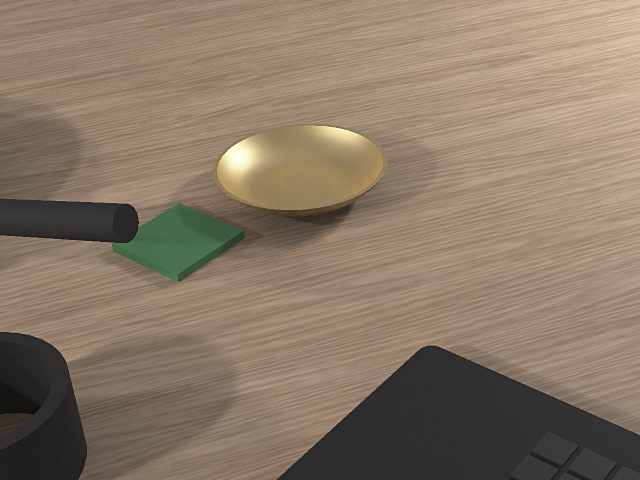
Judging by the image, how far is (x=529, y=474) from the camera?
18.67 inches

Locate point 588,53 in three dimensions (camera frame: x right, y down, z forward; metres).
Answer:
(0.227, -0.157, 0.885)

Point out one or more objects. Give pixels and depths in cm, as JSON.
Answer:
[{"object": "tile", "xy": [179, 242], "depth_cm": 66.5}]

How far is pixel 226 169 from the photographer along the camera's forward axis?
72.0cm

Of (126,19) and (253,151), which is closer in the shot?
(253,151)

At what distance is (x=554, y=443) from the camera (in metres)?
0.49

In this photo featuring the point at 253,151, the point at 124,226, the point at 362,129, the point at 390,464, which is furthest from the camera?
the point at 362,129

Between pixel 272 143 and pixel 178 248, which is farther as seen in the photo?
pixel 272 143

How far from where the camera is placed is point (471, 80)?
854 millimetres

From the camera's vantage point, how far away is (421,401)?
1.706ft

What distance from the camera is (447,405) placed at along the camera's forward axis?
517 millimetres

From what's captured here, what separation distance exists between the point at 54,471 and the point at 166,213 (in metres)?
0.24

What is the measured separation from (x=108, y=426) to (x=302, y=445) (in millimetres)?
101

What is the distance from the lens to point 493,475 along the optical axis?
476mm

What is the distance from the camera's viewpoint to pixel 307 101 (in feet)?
2.75

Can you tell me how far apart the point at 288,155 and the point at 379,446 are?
0.996 feet

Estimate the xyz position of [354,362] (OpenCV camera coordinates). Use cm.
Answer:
(1.9, 6.6, 56.6)

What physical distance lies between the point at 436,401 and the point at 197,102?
16.19 inches
